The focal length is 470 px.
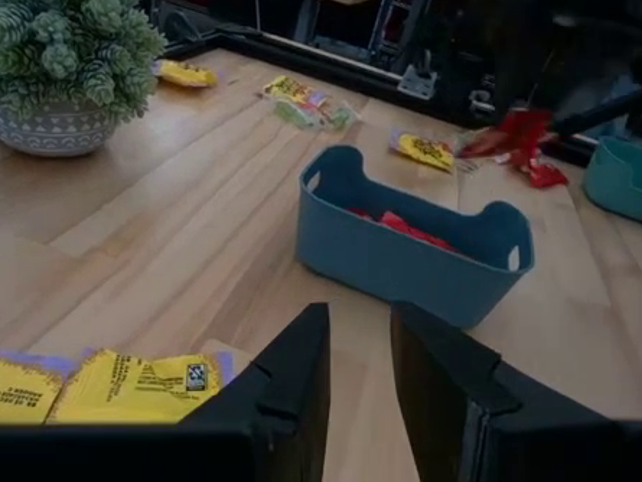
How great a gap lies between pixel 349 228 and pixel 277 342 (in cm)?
21.2

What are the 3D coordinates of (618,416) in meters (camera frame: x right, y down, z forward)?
(0.179, 0.106, 0.281)

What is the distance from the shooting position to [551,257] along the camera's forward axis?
42.4 centimetres

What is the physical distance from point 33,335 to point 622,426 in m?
0.253

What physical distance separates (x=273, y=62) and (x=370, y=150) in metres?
0.283

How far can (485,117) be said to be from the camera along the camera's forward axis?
68.4cm

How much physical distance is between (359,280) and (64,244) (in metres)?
0.187

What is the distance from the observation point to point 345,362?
0.262 metres

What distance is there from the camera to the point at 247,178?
405 millimetres

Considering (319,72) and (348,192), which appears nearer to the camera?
(348,192)

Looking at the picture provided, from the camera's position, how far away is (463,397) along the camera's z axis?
0.065 m

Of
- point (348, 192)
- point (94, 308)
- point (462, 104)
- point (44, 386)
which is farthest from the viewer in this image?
point (462, 104)

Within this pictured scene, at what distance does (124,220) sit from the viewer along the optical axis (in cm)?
31.7

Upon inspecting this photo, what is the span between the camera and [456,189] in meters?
0.495

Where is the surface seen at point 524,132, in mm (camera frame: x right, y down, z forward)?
(124, -67, 288)

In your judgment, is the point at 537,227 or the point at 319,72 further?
the point at 319,72

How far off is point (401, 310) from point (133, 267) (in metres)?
0.223

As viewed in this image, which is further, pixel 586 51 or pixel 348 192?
pixel 348 192

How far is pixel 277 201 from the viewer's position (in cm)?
38.6

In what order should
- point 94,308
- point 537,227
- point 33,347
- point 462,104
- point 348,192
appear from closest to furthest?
point 33,347
point 94,308
point 348,192
point 537,227
point 462,104

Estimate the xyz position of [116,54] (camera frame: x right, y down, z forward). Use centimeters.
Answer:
(-13.4, -12.2, 30.2)

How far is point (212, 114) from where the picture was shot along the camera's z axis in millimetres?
499

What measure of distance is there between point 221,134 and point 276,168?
0.075 meters
